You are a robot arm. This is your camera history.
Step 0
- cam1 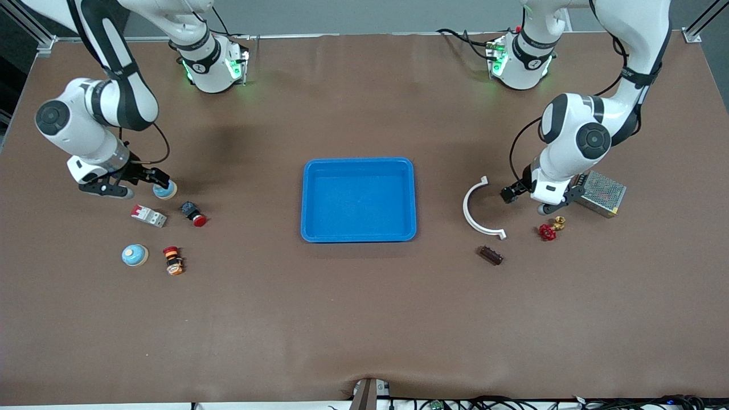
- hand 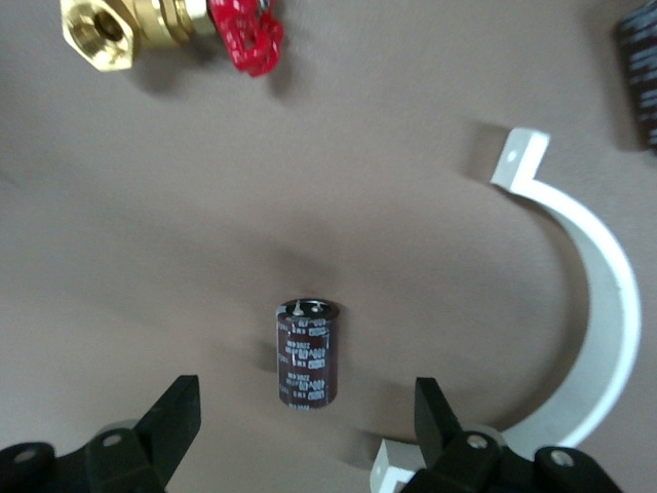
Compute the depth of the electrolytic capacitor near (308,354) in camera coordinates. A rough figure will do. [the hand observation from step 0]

around 18 centimeters

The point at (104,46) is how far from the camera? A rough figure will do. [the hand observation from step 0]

around 15 centimeters

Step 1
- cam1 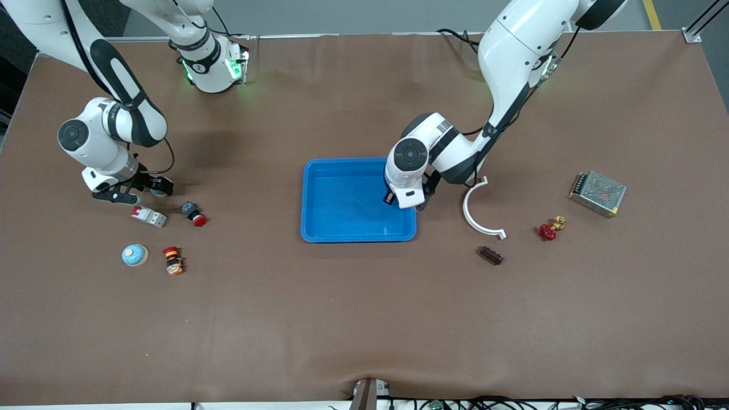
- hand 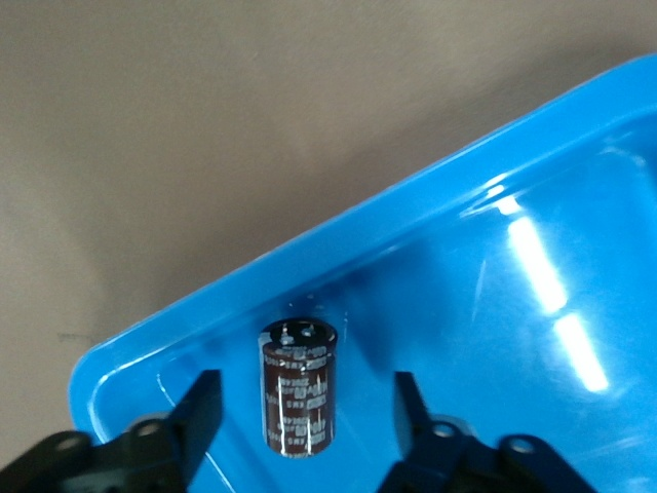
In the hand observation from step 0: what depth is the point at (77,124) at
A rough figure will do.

around 18 centimeters

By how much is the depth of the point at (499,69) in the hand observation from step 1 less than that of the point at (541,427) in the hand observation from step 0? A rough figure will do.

8 centimeters

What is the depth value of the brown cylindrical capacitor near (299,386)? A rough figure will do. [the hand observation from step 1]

around 14 centimeters

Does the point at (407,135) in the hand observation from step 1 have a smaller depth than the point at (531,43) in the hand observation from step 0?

yes

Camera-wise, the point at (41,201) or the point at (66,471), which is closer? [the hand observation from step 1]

the point at (66,471)

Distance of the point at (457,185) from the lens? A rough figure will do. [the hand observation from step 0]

around 19 centimeters

